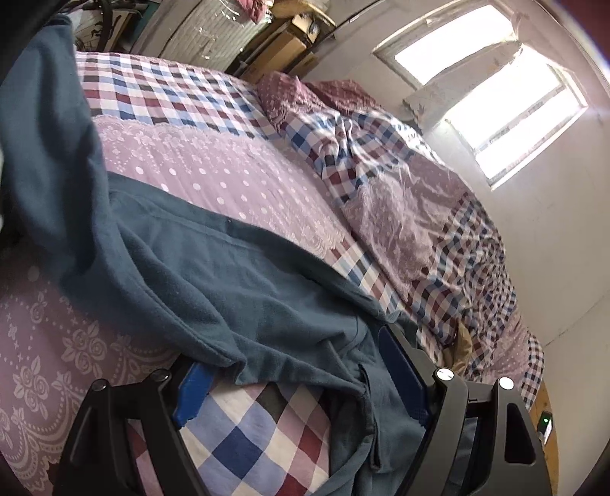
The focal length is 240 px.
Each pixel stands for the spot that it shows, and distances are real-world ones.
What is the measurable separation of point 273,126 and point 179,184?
0.33 metres

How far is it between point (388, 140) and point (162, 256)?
699 mm

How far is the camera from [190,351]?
0.296 ft

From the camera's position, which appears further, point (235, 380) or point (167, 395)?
point (235, 380)

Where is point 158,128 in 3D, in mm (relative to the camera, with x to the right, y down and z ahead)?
(-163, -157, 198)

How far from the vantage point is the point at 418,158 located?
1.955 feet

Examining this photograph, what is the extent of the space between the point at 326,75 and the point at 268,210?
1173 mm

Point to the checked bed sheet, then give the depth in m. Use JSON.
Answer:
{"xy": [263, 431], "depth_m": 0.117}

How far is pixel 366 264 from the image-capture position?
0.41 metres

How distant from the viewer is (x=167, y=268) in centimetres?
11.1

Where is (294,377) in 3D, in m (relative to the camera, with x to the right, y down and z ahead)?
(-0.004, 0.080, 0.154)

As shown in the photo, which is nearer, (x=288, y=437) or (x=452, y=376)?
(x=452, y=376)

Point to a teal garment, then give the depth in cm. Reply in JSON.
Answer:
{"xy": [214, 267], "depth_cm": 16.8}

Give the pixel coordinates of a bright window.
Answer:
(496, 99)

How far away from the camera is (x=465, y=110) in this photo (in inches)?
31.28

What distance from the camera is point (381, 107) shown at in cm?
73.9

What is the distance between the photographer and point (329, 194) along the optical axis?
436mm

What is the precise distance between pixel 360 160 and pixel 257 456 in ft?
1.69

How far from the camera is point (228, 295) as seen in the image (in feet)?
0.52

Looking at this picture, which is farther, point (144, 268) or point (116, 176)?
point (116, 176)
